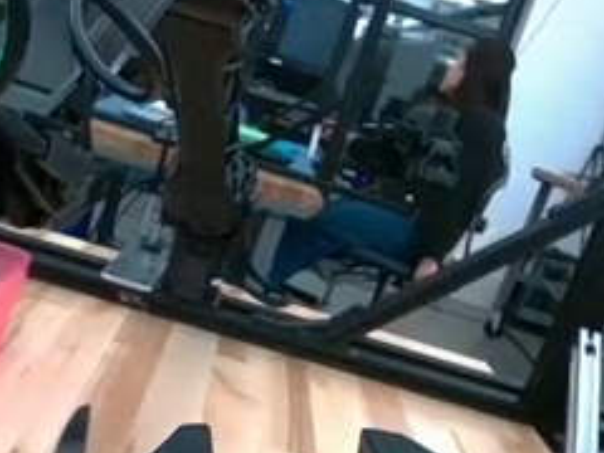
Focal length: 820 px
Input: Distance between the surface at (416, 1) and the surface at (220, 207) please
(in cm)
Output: 414.8 centimeters
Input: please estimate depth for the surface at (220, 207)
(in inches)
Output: 28.2 inches
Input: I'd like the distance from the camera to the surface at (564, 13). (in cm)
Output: 450.2 centimeters
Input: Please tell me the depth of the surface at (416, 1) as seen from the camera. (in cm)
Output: 463.6 centimeters
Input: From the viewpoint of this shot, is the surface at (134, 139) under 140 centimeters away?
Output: no
